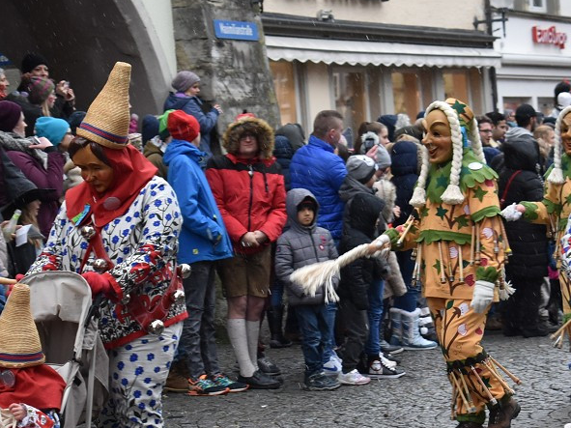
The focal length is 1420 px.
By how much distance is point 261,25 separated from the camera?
654 inches

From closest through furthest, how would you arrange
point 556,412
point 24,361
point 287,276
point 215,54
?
point 24,361 < point 556,412 < point 287,276 < point 215,54

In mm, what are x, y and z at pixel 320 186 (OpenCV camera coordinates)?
(306, -238, 12479)

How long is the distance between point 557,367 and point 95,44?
7.18 m

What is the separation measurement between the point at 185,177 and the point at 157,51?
193 inches

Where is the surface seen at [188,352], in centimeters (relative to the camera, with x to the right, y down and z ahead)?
(-77, 111, 1134)

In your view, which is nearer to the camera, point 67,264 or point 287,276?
point 67,264

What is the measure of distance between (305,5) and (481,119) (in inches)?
193

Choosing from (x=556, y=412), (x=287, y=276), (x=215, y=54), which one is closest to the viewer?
(x=556, y=412)

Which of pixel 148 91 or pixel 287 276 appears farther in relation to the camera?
pixel 148 91

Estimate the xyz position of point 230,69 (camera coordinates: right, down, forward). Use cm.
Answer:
(-62, -163, 1608)

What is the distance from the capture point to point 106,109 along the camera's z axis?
6934 mm

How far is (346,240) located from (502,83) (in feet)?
50.1

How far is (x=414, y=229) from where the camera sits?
8922mm

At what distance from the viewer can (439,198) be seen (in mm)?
8753

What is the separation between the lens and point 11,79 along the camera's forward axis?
1899 centimetres

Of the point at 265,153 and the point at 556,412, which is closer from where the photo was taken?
the point at 556,412

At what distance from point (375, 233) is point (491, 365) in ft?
12.8

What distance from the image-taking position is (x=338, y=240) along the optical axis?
12.5m

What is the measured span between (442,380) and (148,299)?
4794 mm

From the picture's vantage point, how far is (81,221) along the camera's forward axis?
23.3ft

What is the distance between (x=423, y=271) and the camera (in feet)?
29.2

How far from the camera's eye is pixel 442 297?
8639 millimetres
